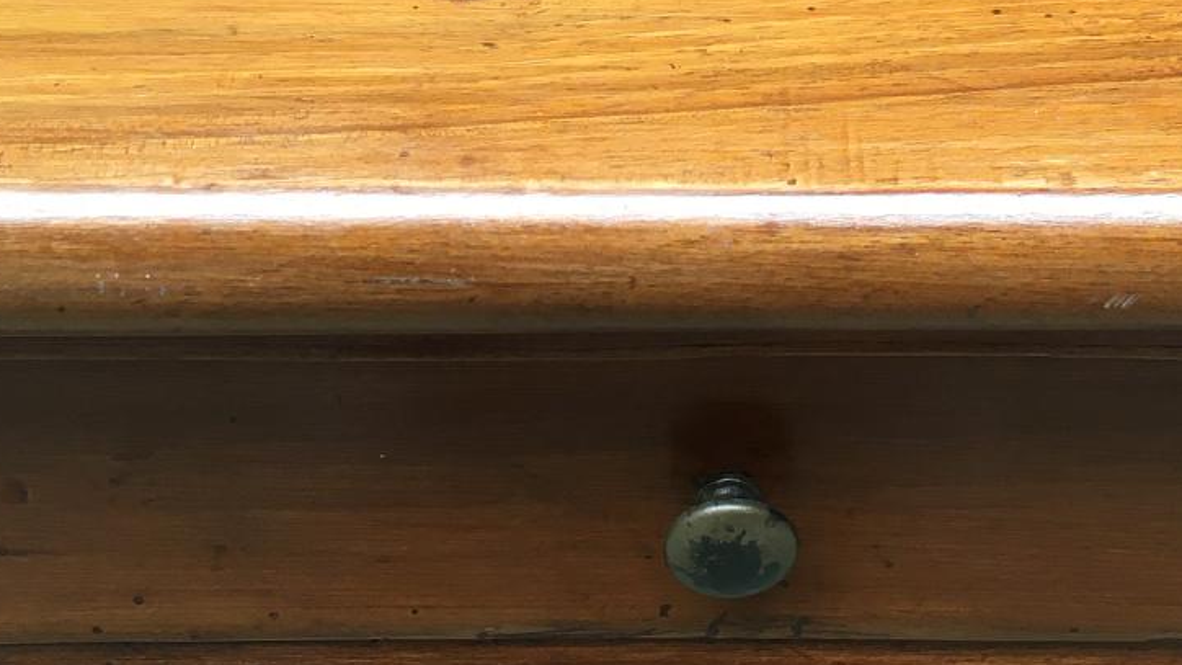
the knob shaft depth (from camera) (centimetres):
60.4
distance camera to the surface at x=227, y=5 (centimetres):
59.4
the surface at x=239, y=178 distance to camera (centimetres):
55.5
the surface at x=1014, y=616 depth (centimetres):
63.3
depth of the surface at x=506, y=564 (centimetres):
62.5
